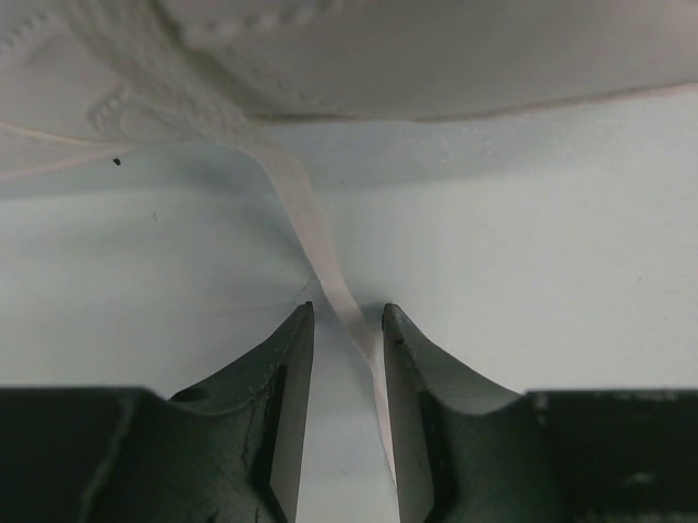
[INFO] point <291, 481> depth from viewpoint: 10.1 cm
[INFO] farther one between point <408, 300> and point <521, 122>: Point <408, 300>
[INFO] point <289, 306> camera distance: 15.3 cm
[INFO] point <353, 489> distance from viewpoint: 18.9 cm
